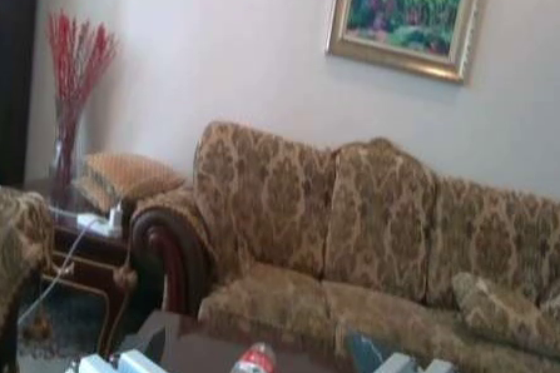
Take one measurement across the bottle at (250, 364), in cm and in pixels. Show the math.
True span ≈ 9.2 cm
Edge pixels: (234, 364), (274, 364)
Span in the image = 274 − 234 = 40 px
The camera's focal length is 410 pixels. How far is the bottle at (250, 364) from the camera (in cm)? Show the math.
Depth = focal length × true span ÷ span in the image = 410 × 9.2 ÷ 40 = 94.3 cm
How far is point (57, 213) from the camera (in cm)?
181.6
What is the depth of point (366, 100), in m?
2.386
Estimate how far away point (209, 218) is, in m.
1.710
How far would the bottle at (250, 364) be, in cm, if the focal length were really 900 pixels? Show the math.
Depth = focal length × true span ÷ span in the image = 900 × 9.2 ÷ 40 = 207.0 cm
